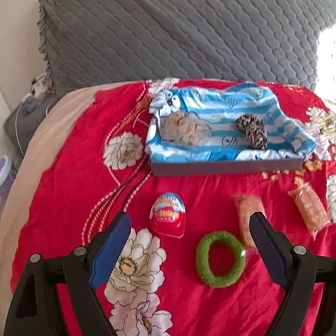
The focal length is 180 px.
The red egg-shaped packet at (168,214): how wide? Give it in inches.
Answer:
2.0 in
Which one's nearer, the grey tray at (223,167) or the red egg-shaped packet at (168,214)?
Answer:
the red egg-shaped packet
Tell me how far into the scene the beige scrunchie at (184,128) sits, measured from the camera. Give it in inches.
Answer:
13.1 in
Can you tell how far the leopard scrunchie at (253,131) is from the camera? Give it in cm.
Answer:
33.1 cm
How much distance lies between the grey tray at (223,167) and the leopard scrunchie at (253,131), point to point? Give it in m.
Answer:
0.099 m
